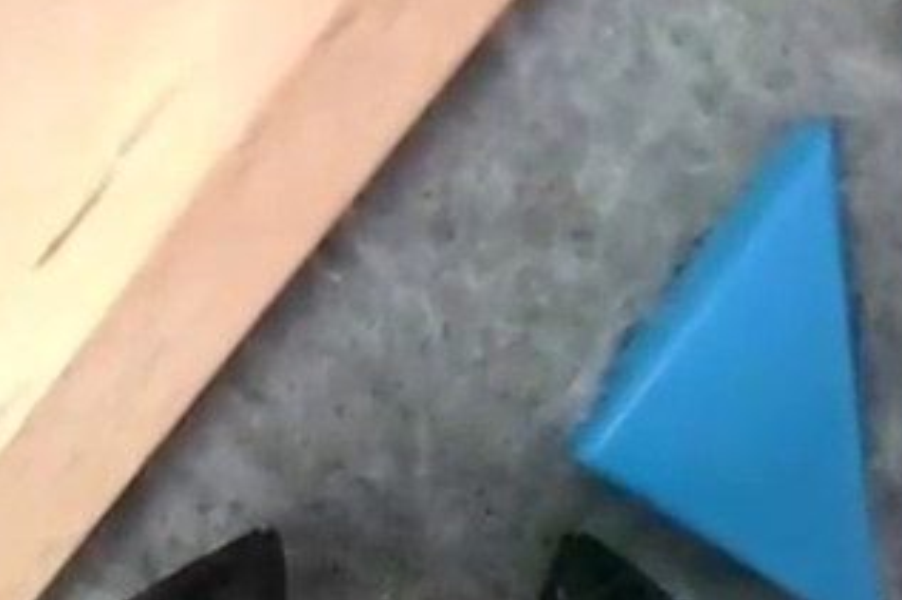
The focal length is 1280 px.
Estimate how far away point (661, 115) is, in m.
0.111
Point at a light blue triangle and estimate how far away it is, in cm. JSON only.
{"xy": [749, 393], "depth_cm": 10.9}
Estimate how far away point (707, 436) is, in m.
0.110
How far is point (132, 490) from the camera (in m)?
0.117
